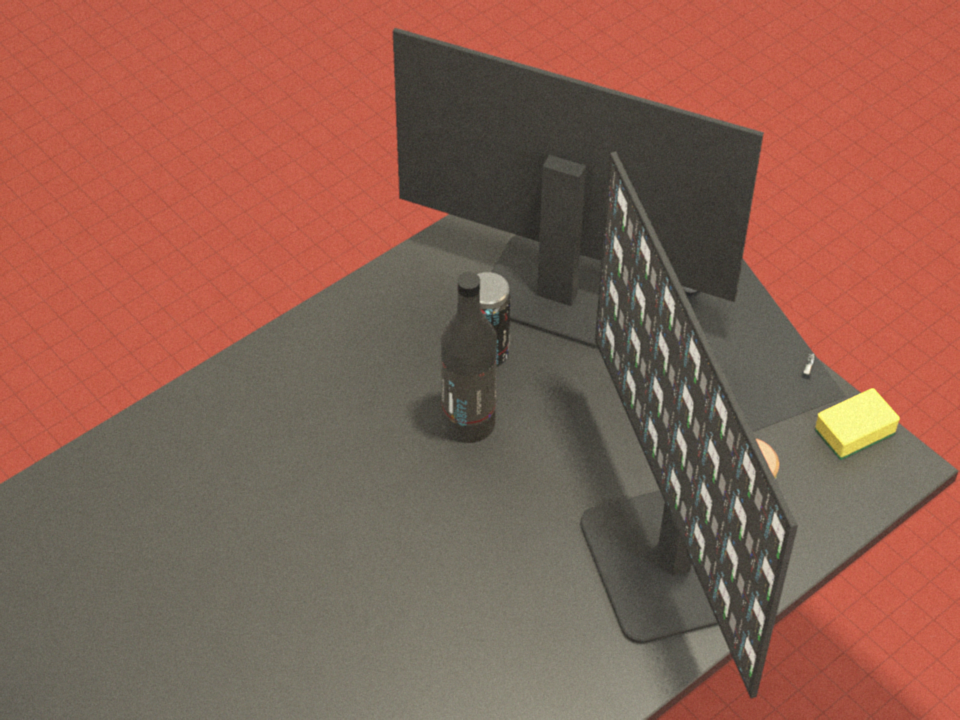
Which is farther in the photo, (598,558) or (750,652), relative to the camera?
(598,558)

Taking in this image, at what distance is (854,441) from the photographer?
2.58 metres

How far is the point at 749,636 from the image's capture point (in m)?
2.15

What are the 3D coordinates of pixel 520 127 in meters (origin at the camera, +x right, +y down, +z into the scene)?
(0.056, -0.323, 2.571)

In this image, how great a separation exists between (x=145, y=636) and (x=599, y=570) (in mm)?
603

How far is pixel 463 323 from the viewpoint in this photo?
244.9cm

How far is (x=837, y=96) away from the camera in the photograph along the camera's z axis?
13.668ft

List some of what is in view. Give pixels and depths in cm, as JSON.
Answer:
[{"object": "monitor", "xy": [685, 460], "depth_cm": 225.0}, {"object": "bottle", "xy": [468, 367], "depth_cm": 248.5}]

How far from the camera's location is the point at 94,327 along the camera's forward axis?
3717mm

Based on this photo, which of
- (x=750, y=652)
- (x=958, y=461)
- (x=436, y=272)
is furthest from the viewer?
(x=958, y=461)

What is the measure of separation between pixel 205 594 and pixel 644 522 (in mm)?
598

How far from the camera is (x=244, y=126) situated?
13.429 feet

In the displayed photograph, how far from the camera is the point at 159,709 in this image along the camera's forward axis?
2342mm

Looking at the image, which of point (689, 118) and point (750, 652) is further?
point (689, 118)

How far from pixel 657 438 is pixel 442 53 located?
0.61 m

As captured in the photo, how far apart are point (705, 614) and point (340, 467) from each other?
1.798ft

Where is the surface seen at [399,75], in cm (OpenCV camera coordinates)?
(-11.3, -39.9, 259.2)

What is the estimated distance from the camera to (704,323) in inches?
108.60
